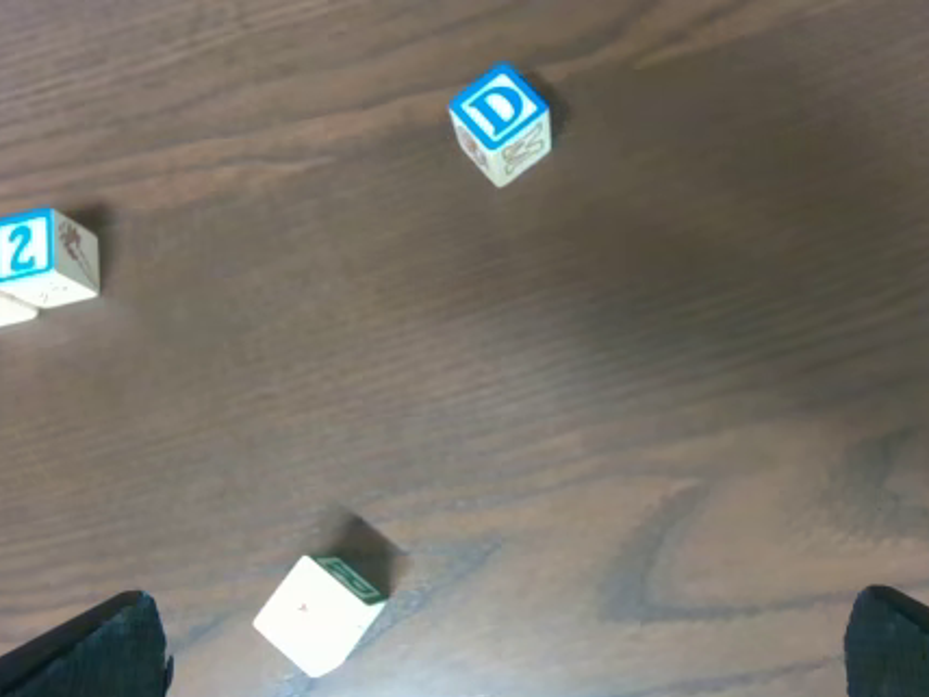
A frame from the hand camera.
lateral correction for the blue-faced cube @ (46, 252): left: 184 mm
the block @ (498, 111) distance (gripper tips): 231 mm
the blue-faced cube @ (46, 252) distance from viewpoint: 285 mm
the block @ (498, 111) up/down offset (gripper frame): up: 55 mm
